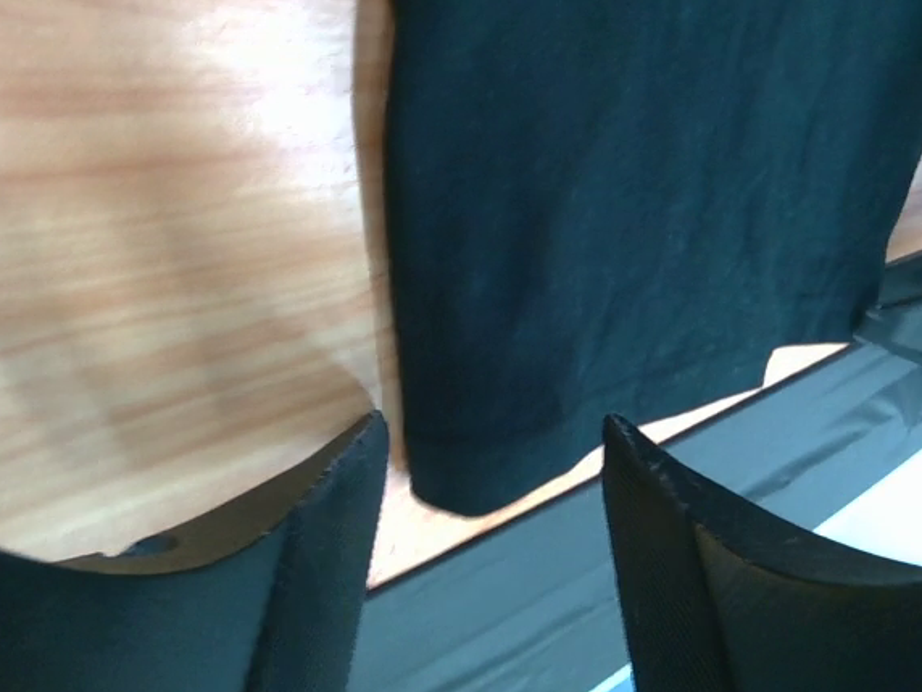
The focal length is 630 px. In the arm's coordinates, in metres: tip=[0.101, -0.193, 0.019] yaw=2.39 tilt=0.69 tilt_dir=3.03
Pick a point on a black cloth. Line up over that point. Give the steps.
Black cloth: pixel (652, 157)
Where the gripper would land: (471, 415)
Error right in the image: about 0.056 m
Error up in the image: about 0.056 m
Image right, in the arm's axes = (cos(yaw), sin(yaw)) = (cos(2.39), sin(2.39)) = (-0.731, 0.683)
Image up, in the arm's axes = (-sin(yaw), cos(yaw)) = (-0.683, -0.731)
Move = error right * image right + error up * image up = 0.056 * (-0.731, 0.683) + 0.056 * (-0.683, -0.731) = (-0.079, -0.003) m
New position = tip + move = (0.101, -0.193) + (-0.079, -0.003) = (0.022, -0.196) m
Length of the move = sqrt((-0.079)^2 + (-0.003)^2) = 0.079 m
Lined up already (within 0.02 m)? 0.079 >= 0.02, so no
